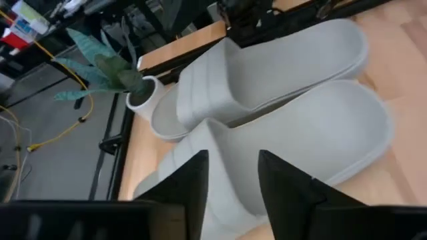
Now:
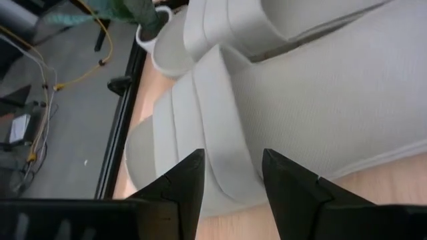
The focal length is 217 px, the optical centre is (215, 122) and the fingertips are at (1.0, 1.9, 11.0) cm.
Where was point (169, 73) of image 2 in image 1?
[166, 137]
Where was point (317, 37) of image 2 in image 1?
[271, 110]
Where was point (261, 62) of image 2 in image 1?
[236, 127]
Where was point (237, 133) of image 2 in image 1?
[224, 182]
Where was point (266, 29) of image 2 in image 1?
[235, 106]
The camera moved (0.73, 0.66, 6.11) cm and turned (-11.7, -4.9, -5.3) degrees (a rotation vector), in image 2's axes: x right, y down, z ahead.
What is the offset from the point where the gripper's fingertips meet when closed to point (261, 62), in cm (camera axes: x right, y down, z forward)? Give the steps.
Same point in image 1: (236, 127)
Lens distortion: small
Corrected for the turn = (236, 127) rotated by (11.7, 4.9, 5.3) degrees = (257, 85)
Disparity in y = 85 − 62 = 23 px
Pixels from centre = 85 − 122 = -37 px
Depth = (focal length × move down − pixels from centre × move ahead) ÷ disparity = (217 × 0.66 − (-37) × 6.11) ÷ 23 = (143.22 − (-226.07)) ÷ 23 = 369.29 ÷ 23 = 16.1 cm
Right of the camera = (x − centre x) × depth ÷ focal length = (261 − 215) × 16.1 ÷ 217 = 3.4 cm
Down from the camera = (y − centre y) × depth ÷ focal length = (62 − 122) × 16.1 ÷ 217 = -4.5 cm
Offset = (right, down, depth) − fingertips = (3.4, -4.5, 16.1) − (1.0, 1.9, 11.0) = (2.4, -6.4, 5.1) cm
Between the fingers? no
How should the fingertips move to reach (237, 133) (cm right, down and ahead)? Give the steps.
Same point in image 1: (224, 182)
Lens distortion: small
Corrected for the turn = (224, 182) rotated by (11.7, 4.9, 5.3) degrees = (239, 138)
Disparity in y = 138 − 133 = 5 px, too small to triangulate
Estimated depth ≈ 11.9 cm
Right of the camera = (x − centre x) × depth ÷ focal length = (237 − 215) × 11.9 ÷ 217 = 1.2 cm
Down from the camera = (y − centre y) × depth ÷ focal length = (133 − 122) × 11.9 ÷ 217 = 0.6 cm
Offset = (right, down, depth) − fingertips = (1.2, 0.6, 11.9) − (1.0, 1.9, 11.0) = (0.2, -1.3, 0.9) cm
Between the fingers? maybe
